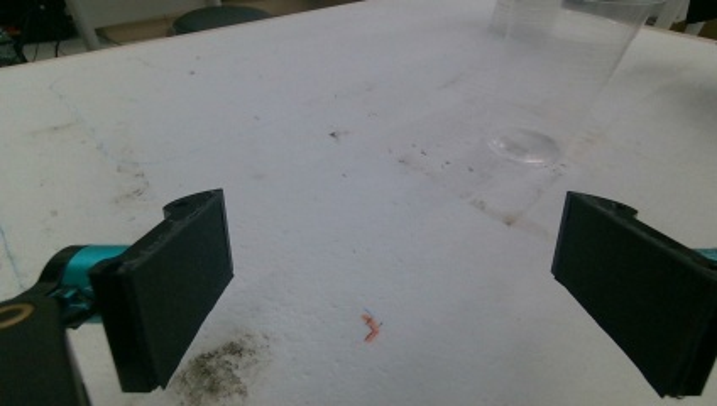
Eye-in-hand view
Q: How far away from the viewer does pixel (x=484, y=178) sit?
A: 21.5cm
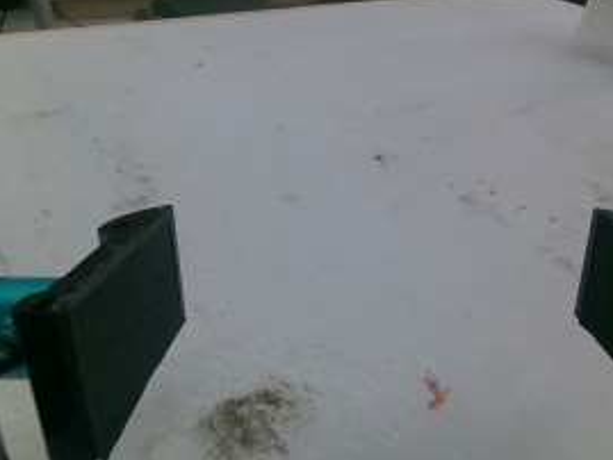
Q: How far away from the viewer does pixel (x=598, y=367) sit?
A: 15.9cm
